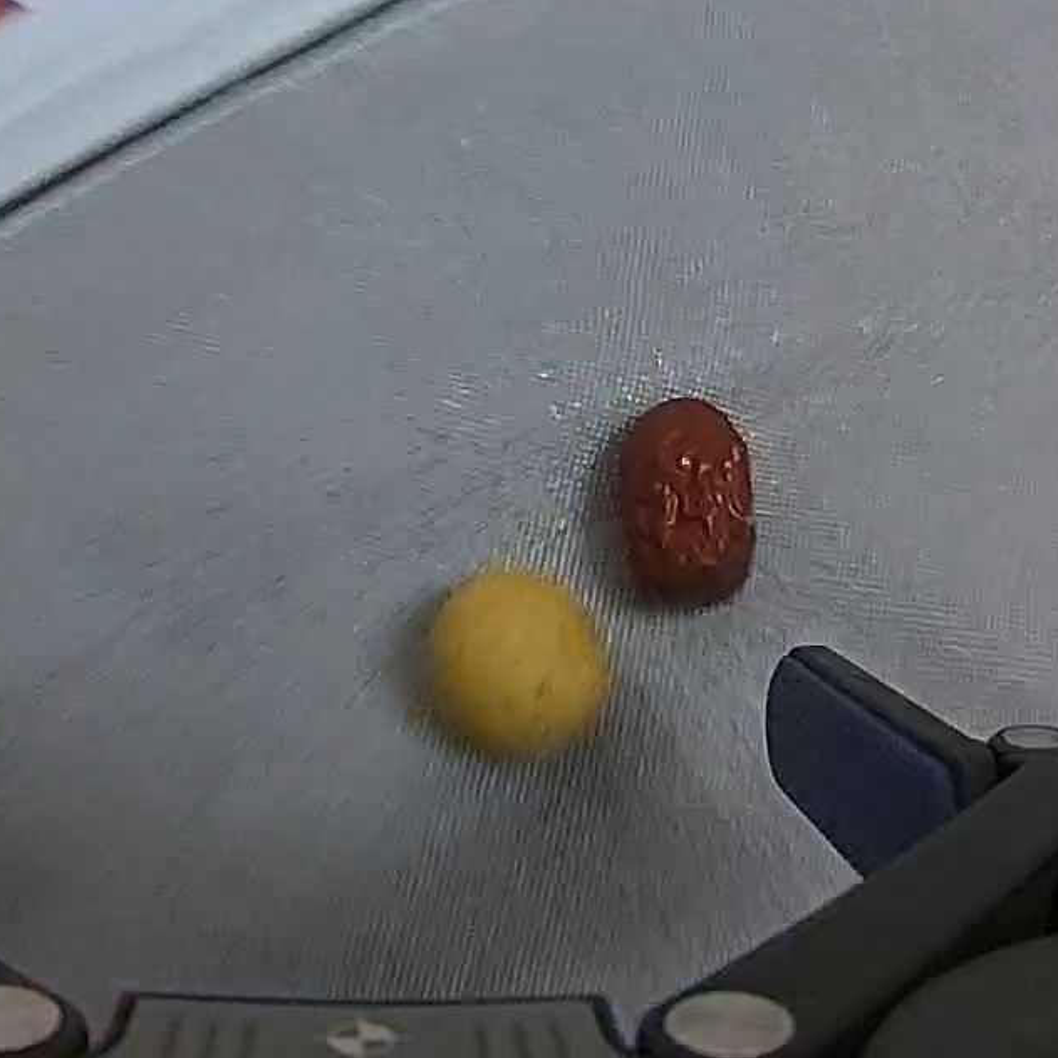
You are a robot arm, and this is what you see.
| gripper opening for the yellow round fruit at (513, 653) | 26 mm |
